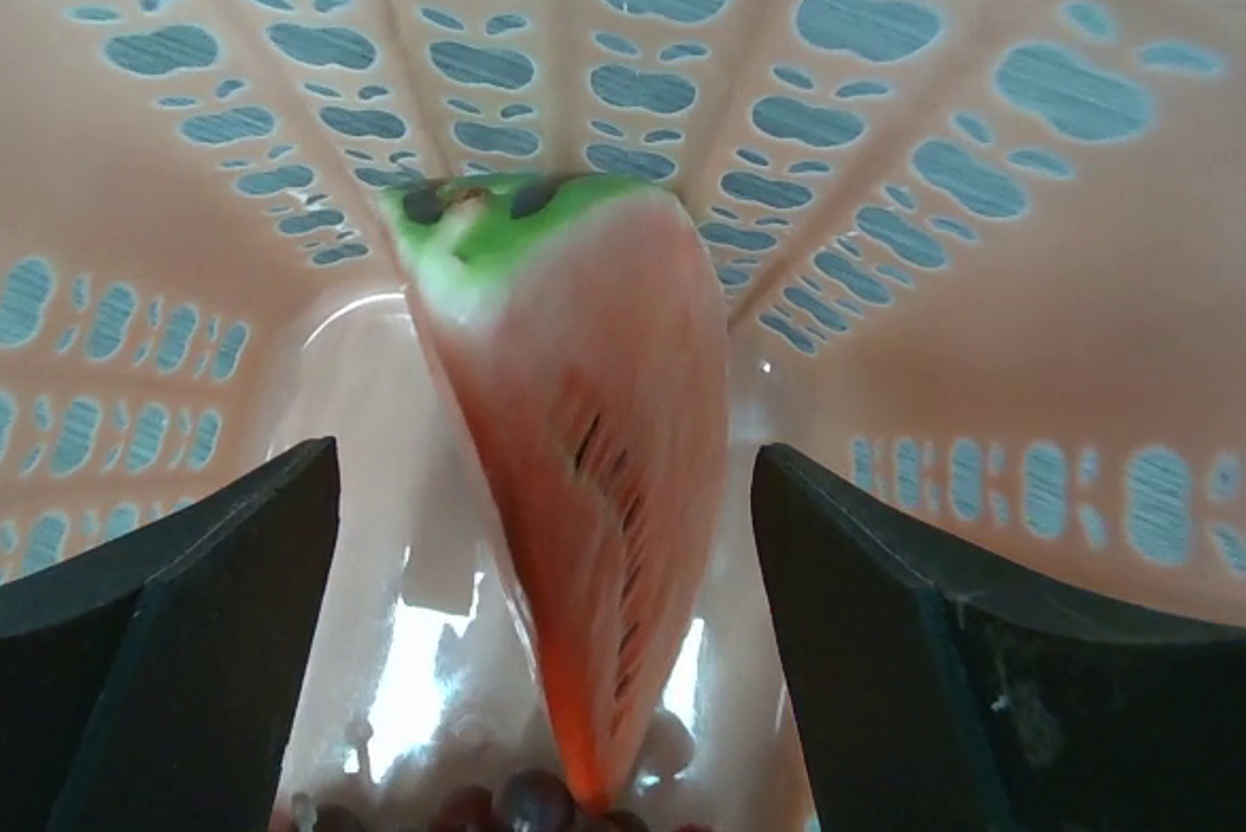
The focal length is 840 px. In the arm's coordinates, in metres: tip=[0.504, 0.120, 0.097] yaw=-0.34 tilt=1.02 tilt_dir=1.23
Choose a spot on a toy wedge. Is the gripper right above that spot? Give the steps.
Toy wedge: at (577, 418)
Spot straight below the gripper: (541, 460)
Gap right in the image ≈ 0.007 m
Gap up in the image ≈ 0.005 m
Image right, in the arm's axes = (cos(yaw), sin(yaw)) = (cos(-0.34), sin(-0.34)) = (0.943, -0.333)
Image up, in the arm's axes = (-sin(yaw), cos(yaw)) = (0.333, 0.943)
Move = gap right * image right + gap up * image up = 0.007 * (0.943, -0.333) + 0.005 * (0.333, 0.943) = (0.008, 0.002) m
Goal = tip + move = (0.504, 0.120) + (0.008, 0.002) = (0.512, 0.122) m
Distance to move = sqrt(0.008^2 + 0.002^2) = 0.008 m
Lined up (within 0.02 m)? 0.008 < 0.02, so yes
